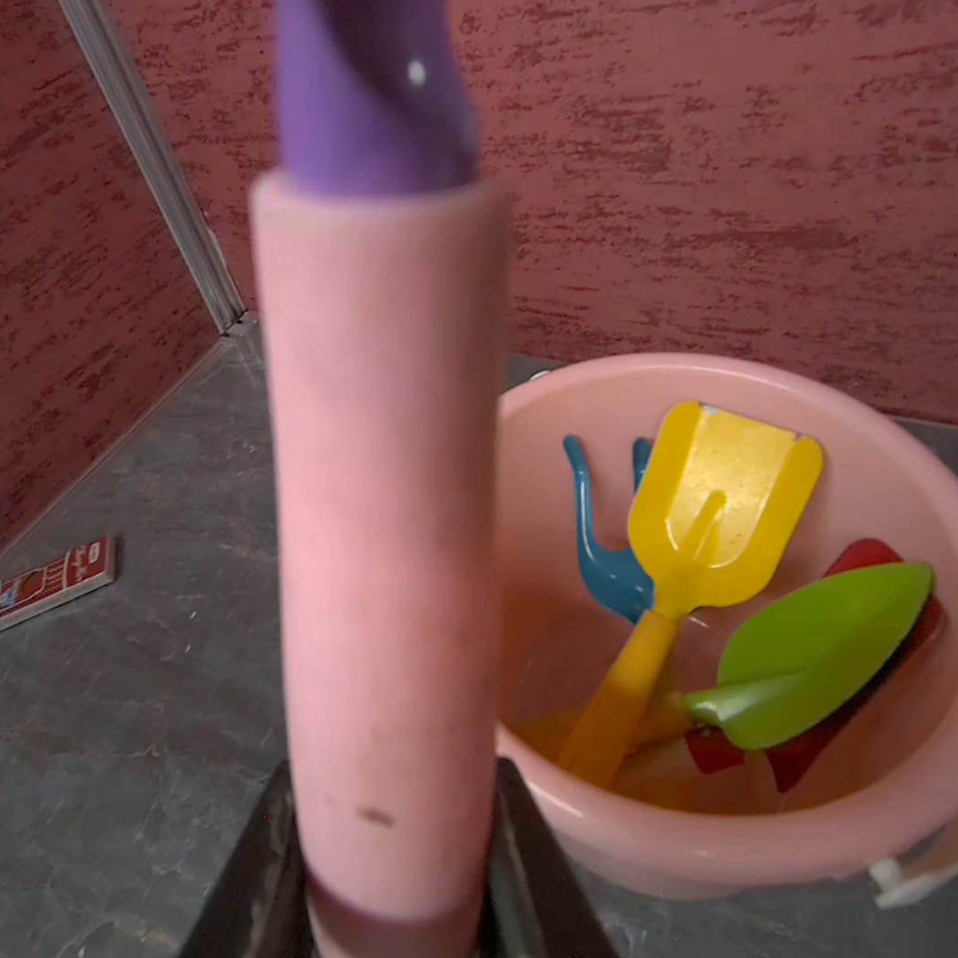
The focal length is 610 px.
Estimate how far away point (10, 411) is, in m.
0.679
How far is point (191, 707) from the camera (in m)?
0.454
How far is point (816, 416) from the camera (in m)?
0.269
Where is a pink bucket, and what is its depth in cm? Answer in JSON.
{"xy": [901, 783], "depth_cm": 17.2}
